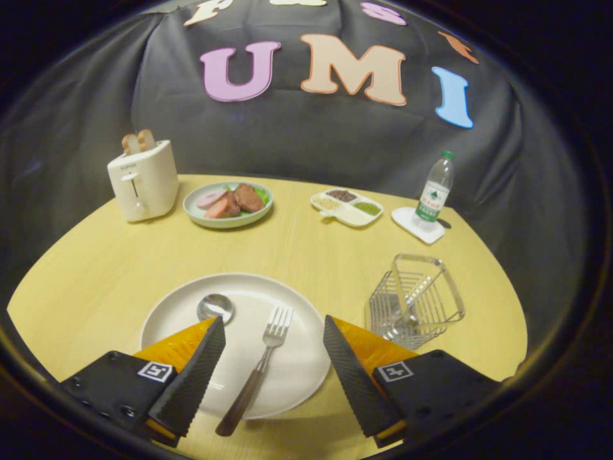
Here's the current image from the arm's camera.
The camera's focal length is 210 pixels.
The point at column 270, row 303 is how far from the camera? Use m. It's roughly 0.255 m from the lens.
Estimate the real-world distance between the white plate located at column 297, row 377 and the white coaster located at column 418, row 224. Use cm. Around 45.5 cm.
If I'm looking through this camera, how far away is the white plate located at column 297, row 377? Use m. 0.171 m from the camera.
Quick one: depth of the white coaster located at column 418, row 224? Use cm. I'd say 46.7 cm.
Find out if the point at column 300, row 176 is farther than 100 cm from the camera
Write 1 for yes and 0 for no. 0
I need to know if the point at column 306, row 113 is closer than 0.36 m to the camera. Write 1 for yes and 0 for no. 0
